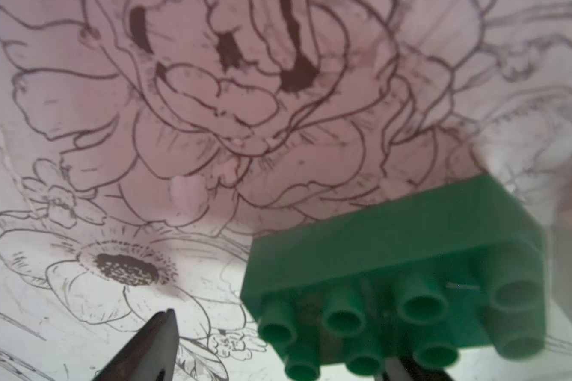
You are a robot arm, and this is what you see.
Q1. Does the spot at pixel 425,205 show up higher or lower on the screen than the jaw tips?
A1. higher

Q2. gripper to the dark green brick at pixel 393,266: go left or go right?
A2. right

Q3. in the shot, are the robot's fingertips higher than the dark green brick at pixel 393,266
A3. no

